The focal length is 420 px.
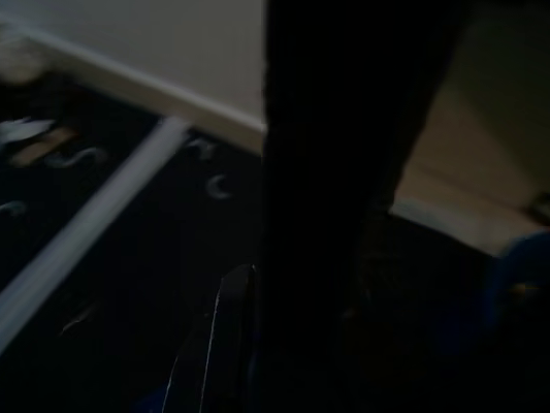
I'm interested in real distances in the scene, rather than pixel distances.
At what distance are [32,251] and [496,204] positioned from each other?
0.97 m

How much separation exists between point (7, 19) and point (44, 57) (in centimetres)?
12.6

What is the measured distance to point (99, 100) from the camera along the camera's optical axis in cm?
100.5

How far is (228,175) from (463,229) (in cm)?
51.5

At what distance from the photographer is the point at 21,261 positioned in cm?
75.7

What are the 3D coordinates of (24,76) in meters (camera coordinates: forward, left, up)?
(0.978, 0.609, 0.314)

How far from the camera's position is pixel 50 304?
2.356 ft

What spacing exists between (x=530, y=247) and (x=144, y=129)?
0.80m

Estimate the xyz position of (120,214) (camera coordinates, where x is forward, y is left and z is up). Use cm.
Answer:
(83.5, 31.7, -1.6)

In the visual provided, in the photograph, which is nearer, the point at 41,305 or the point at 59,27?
the point at 41,305

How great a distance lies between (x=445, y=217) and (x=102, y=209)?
0.72 m

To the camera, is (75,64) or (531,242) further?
(75,64)

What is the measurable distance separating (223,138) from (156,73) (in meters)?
0.21

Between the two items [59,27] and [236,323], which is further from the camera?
[59,27]

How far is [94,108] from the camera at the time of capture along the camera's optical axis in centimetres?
98.8

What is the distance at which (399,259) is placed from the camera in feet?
2.74

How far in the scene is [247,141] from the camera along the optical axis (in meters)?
0.94

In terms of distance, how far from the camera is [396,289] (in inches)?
31.40

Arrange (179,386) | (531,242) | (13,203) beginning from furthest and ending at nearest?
(13,203) → (531,242) → (179,386)

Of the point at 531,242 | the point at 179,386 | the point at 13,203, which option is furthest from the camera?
the point at 13,203

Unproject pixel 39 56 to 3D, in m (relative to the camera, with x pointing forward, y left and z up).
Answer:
(1.014, 0.592, 0.376)

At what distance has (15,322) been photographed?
0.69 meters

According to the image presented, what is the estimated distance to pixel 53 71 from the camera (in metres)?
1.04
